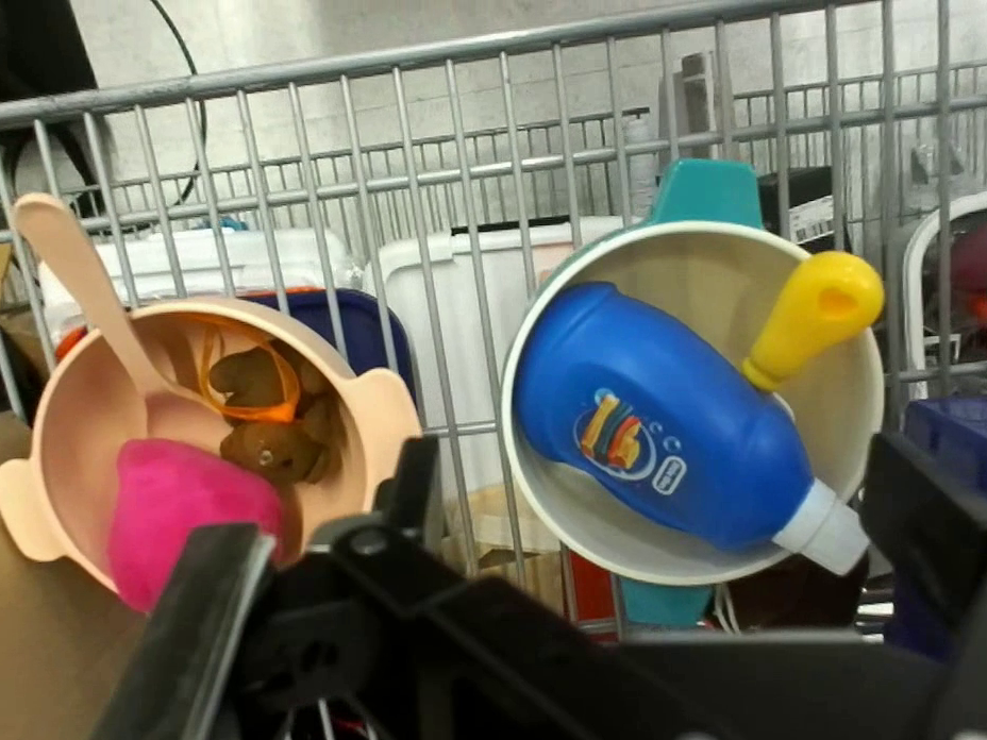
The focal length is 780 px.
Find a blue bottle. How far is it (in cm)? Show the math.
Pixel: (638, 407)
Endpoints: (652, 519), (739, 371)
Size in pixels = √((739 - 652)² + (519 - 371)²) = 172 px
True size ≈ 5.7 cm
Depth = focal length · true size / size in pixels = 780 · 5.7 / 172 = 25.8 cm
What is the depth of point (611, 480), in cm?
26.5
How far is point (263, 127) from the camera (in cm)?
98.7
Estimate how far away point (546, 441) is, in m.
0.271
